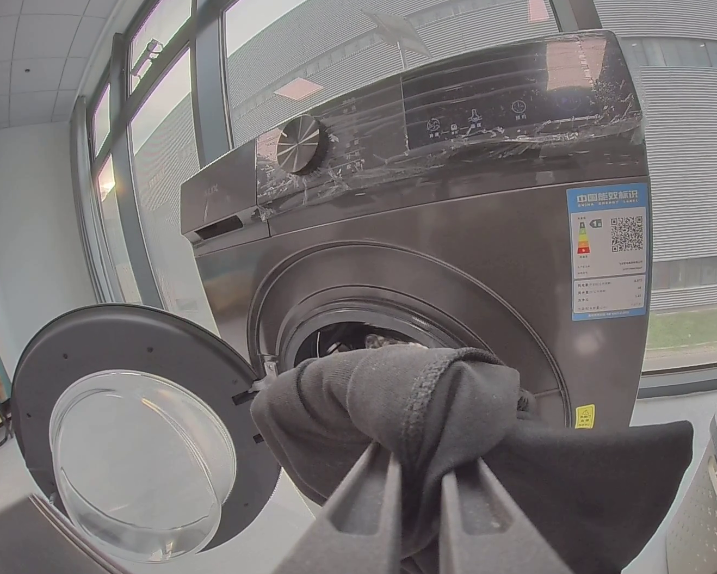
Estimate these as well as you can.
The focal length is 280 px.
the point at column 192, row 487/the point at column 382, row 402 farther from lens - The point at column 192, row 487.
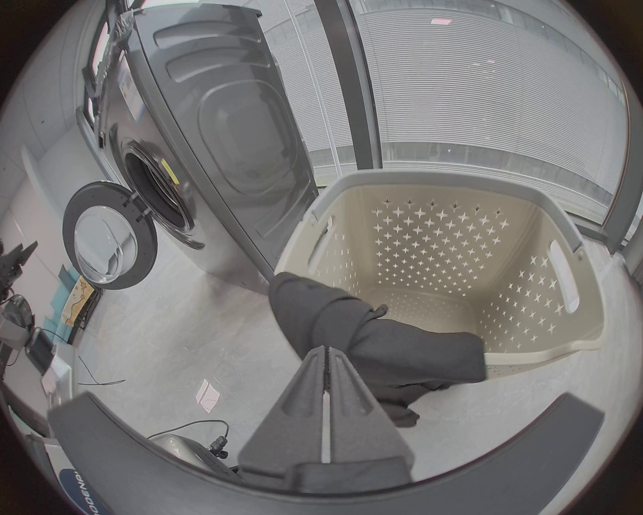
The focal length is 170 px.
the point at column 397, row 316/the point at column 296, row 280 farther from lens - The point at column 397, row 316.
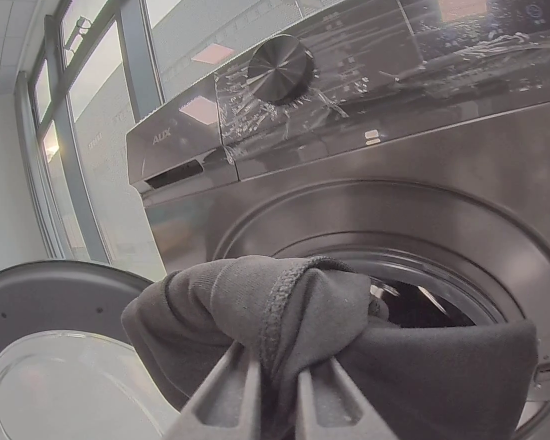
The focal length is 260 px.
the point at column 345, row 320/the point at column 298, row 241 farther from lens - The point at column 298, row 241.
